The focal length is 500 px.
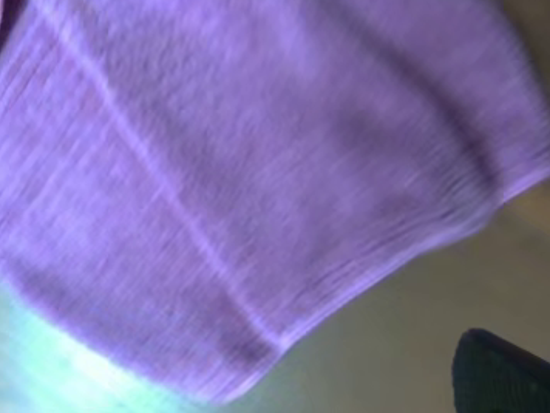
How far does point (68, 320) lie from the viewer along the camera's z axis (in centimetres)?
24.5

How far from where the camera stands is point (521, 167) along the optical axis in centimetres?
20.9

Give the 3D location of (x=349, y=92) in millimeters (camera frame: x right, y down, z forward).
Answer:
(30, -47, 212)

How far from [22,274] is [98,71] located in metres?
0.11

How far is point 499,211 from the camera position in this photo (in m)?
0.21

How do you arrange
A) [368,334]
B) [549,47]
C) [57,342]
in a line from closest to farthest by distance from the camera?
1. [549,47]
2. [368,334]
3. [57,342]

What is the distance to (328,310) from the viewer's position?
22.7 cm

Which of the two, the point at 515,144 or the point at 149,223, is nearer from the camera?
the point at 515,144

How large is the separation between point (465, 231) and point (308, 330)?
78 mm

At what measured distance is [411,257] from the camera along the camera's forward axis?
8.64 inches

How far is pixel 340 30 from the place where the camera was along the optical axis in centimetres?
20.8

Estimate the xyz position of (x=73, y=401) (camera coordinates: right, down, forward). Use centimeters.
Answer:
(-10.5, 10.2, 25.2)

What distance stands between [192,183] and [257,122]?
0.04 m

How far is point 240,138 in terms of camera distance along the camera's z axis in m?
0.22

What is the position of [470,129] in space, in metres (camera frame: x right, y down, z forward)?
(0.076, -0.031, 0.209)

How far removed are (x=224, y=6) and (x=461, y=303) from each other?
15.9 centimetres

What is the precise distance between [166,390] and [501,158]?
0.597 ft

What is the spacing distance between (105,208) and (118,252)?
0.02m

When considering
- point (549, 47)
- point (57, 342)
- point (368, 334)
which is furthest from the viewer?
point (57, 342)

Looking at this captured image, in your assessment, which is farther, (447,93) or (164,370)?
(164,370)

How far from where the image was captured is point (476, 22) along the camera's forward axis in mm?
202

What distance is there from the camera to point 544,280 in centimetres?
21.5

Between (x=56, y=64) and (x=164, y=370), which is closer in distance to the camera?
(x=56, y=64)
